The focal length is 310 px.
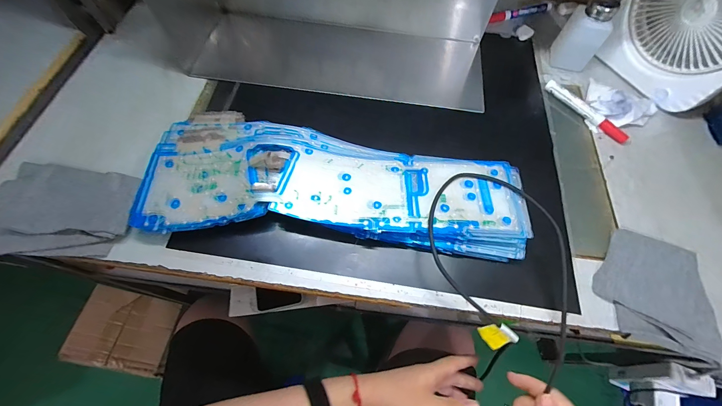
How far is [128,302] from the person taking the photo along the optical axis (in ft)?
2.966

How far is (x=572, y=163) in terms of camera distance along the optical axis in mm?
437

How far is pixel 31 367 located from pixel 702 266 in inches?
66.02

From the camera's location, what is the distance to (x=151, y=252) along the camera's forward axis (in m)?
0.355

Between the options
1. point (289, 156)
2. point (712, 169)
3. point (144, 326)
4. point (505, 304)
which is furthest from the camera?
point (144, 326)

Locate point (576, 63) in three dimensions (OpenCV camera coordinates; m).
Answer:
(0.365, -0.236, 0.520)

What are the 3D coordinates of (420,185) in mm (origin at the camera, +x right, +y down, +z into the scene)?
(75, -22, 382)

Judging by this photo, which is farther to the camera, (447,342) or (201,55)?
(447,342)

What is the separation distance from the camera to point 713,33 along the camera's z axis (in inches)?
16.33

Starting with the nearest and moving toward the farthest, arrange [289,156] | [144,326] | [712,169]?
[289,156]
[712,169]
[144,326]

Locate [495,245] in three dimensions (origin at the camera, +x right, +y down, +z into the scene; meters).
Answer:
(0.157, 0.050, 0.359)

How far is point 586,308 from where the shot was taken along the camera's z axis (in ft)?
1.140

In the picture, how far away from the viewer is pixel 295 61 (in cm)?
65.7

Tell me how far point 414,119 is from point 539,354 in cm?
107.9

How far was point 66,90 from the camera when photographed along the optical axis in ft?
1.520

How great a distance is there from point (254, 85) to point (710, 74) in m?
0.672

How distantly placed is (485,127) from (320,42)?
0.376 m

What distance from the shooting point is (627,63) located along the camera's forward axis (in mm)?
509

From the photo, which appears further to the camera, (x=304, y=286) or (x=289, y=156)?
(x=289, y=156)

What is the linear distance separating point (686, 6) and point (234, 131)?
64.8cm

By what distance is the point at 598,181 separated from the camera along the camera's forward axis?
16.88 inches

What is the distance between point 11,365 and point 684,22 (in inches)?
72.04

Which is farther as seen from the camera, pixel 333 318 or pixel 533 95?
pixel 333 318
